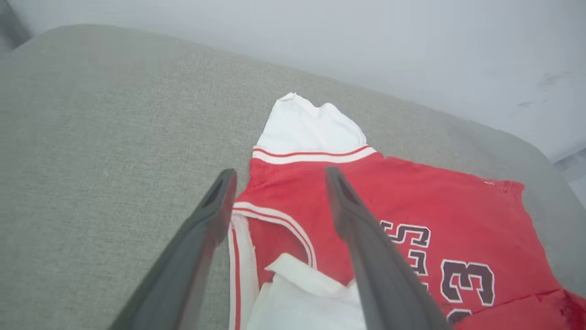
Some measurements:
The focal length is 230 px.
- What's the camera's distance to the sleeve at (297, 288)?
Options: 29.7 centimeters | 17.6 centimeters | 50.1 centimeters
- 17.6 centimeters
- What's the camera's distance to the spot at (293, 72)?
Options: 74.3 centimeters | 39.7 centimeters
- 39.7 centimeters
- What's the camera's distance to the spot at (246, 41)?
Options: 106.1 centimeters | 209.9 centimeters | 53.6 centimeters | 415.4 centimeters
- 53.6 centimeters
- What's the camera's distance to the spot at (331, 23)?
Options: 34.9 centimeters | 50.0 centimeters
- 50.0 centimeters
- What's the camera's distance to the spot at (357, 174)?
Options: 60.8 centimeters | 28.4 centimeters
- 28.4 centimeters
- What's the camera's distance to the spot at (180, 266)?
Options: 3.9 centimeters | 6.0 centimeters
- 6.0 centimeters
